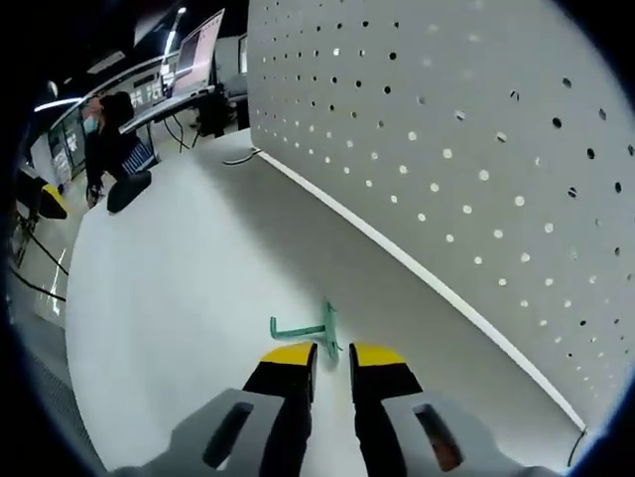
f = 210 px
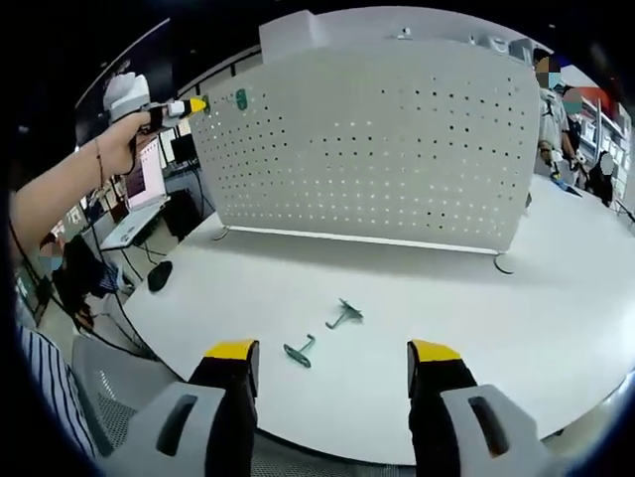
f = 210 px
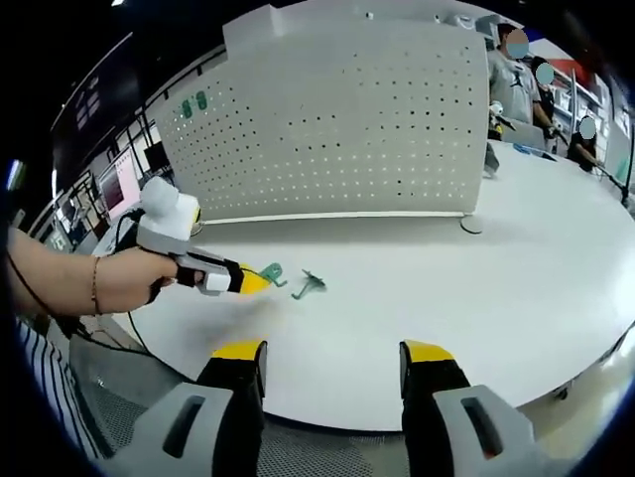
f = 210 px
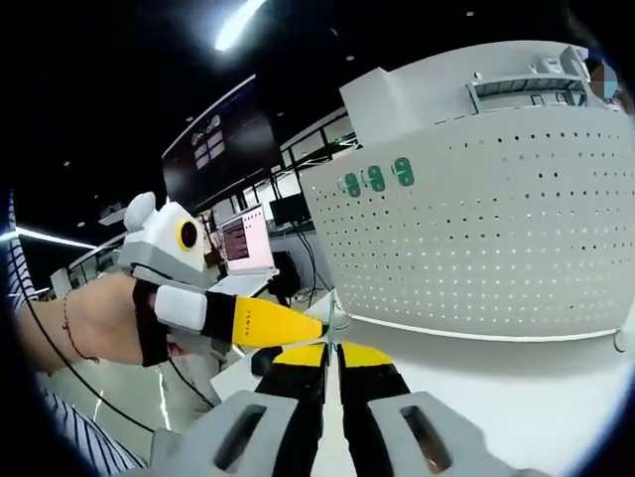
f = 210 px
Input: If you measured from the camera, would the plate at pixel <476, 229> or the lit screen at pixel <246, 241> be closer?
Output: The plate
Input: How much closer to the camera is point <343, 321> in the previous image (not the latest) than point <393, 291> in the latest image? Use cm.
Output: 14.0 cm
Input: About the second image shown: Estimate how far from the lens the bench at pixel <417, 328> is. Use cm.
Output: 25.4 cm
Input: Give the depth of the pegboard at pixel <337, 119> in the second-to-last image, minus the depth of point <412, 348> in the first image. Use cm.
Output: 17.9 cm
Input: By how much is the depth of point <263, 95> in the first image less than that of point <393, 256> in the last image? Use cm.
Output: 15.6 cm
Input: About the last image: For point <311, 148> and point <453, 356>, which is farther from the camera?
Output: Point <311, 148>
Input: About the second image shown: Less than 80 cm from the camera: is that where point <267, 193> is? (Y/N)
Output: Y
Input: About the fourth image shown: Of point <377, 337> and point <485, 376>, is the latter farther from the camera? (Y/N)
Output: N
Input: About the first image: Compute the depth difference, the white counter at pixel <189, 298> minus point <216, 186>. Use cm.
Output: -10.4 cm
